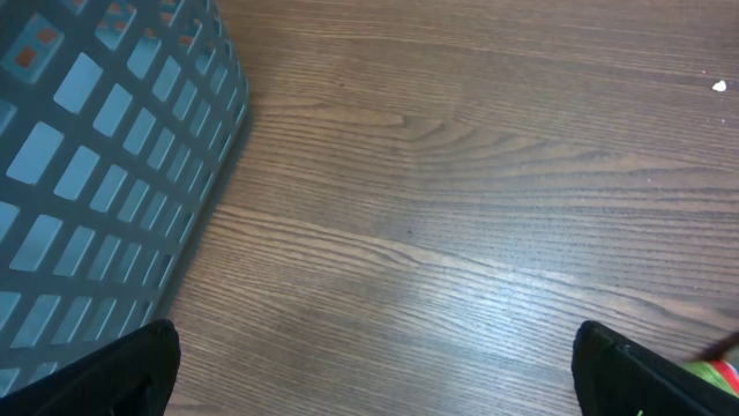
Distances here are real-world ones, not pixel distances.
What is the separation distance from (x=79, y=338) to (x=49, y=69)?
5.87 inches

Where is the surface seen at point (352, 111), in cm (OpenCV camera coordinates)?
(-1.8, -9.7, 37.0)

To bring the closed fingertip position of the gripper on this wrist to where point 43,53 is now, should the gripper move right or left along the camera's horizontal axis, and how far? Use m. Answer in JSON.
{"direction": "left", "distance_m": 0.134}

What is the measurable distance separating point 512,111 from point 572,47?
0.314 feet

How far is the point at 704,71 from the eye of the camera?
1.139ft

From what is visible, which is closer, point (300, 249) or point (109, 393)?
point (109, 393)

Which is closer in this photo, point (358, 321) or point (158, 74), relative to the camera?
point (158, 74)

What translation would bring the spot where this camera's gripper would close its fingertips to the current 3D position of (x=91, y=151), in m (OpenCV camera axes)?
(-0.140, -0.063, 0.092)

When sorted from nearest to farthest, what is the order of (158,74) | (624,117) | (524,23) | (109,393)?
(109,393) < (158,74) < (624,117) < (524,23)

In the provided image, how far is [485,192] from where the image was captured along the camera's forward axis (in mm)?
331

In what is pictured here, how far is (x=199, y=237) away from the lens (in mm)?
345

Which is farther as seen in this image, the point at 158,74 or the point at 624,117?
the point at 624,117

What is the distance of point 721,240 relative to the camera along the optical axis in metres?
0.300

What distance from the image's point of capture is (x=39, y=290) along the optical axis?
18.0cm

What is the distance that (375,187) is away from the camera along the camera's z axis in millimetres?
343

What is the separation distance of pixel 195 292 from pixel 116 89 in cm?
19.5

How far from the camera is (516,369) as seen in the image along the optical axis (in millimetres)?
286

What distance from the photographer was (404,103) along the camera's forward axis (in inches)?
14.46

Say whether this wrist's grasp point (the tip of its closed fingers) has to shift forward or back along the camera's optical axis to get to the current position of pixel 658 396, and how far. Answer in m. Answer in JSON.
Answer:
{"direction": "back", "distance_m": 0.035}

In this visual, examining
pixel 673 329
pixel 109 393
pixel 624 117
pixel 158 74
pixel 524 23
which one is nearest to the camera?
pixel 109 393

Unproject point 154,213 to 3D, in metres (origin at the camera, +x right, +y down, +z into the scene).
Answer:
(-0.143, 0.002, 0.246)

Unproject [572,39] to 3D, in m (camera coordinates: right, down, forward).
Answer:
(0.201, -0.170, 0.372)

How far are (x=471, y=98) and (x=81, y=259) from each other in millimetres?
329

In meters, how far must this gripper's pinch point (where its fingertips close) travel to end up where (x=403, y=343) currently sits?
0.219

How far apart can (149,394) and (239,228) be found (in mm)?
272

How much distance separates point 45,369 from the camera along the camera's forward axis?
199 mm

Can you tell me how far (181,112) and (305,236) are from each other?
0.466 ft
